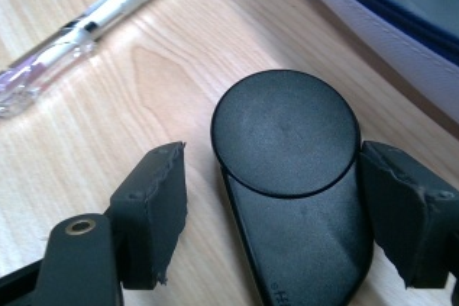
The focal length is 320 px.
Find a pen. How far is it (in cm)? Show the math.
Position in the image: (7, 94)
Edge pixels: (53, 35), (74, 64)
Size in pixels = sqrt((74 - 53)**2 + (64 - 35)**2) = 36 px
Actual size ~ 1.4 cm
Depth = focal length * actual size / size in pixels = 320 * 1.4 / 36 = 12.4 cm
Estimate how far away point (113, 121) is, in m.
0.124
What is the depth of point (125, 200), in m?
0.065
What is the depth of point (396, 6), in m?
0.093
